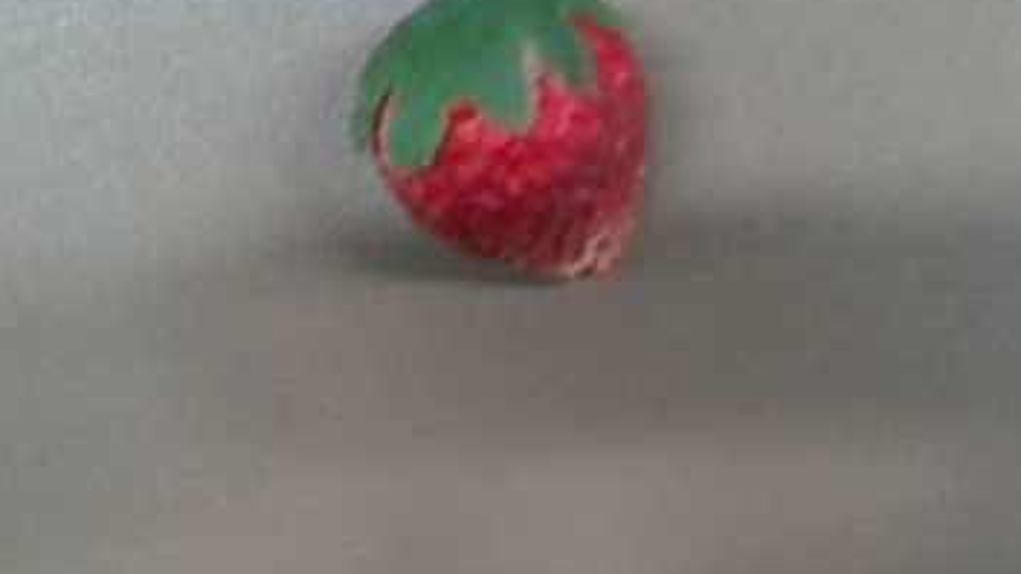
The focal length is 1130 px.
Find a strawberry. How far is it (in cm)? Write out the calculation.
Position in the image: (500, 102)
Endpoints: (361, 77), (645, 148)
Size in the image = √((645 − 361)² + (148 − 77)²) = 293 px
Physical size ≈ 3.1 cm
Depth = focal length × physical size / size in the image = 1130 × 3.1 / 293 = 12.0 cm
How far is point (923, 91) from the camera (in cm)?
13.7
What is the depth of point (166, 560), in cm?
15.4
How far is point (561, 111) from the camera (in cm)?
11.0
